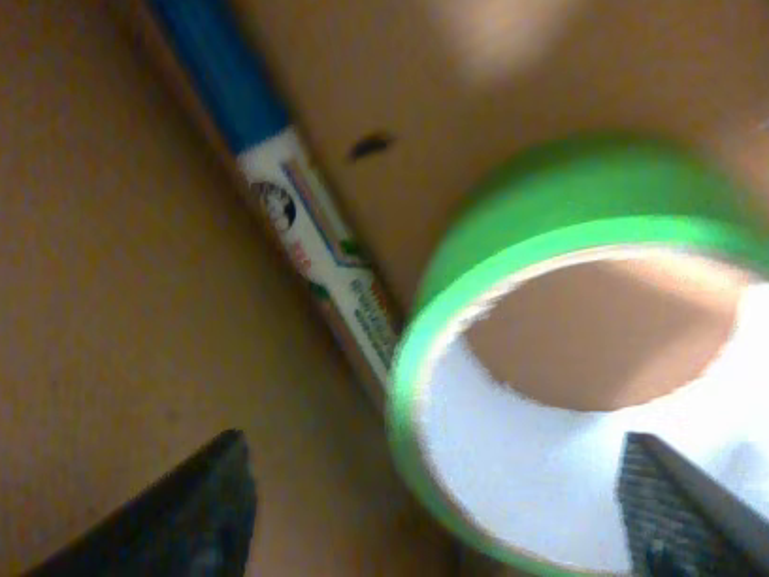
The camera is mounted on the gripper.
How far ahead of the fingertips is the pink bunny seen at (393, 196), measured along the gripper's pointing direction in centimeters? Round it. not found
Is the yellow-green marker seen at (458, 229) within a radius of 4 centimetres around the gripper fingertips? can't see any yellow-green marker
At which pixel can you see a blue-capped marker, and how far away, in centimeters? (268, 164), 14 centimetres
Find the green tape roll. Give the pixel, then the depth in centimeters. (645, 351), 16 centimetres
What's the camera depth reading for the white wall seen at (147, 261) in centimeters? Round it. not in the image
